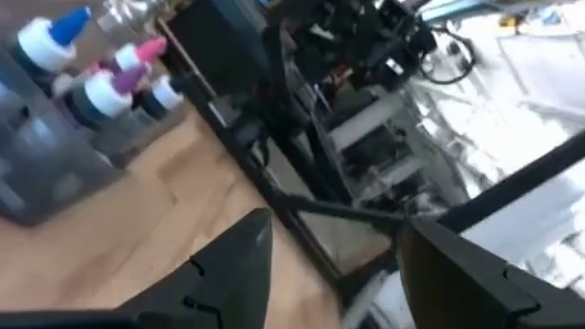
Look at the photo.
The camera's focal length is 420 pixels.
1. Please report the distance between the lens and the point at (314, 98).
29.8 in
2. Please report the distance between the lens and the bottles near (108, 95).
10.0 in
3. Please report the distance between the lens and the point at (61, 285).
9.7 in
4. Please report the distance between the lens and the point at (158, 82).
13.8 in
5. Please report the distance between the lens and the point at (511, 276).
2.8 in
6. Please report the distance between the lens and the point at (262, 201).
23.7 in
